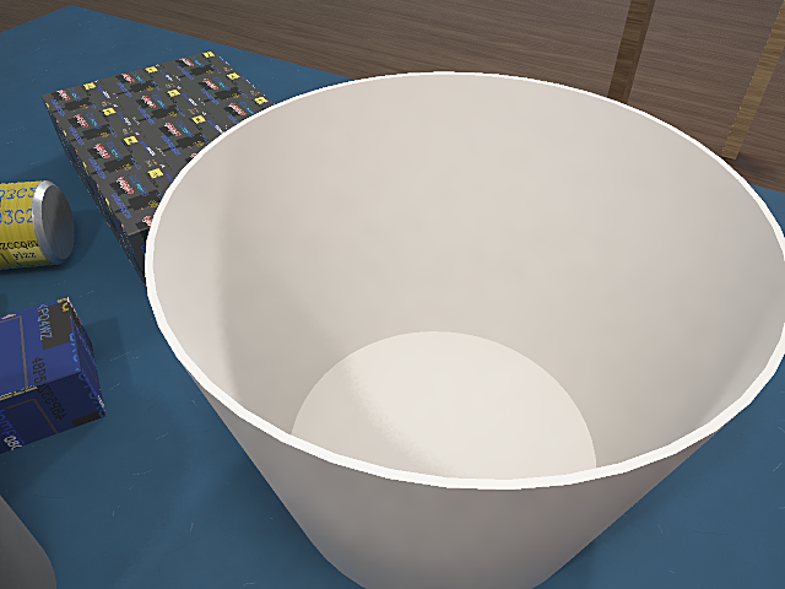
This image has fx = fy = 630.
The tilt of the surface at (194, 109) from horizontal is 0 degrees.
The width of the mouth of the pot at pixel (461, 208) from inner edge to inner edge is 25 cm.
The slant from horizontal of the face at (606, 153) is 80 degrees.
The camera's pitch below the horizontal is 44 degrees.
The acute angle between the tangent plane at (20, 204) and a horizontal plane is 26 degrees.
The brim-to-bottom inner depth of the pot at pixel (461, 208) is 18 cm.
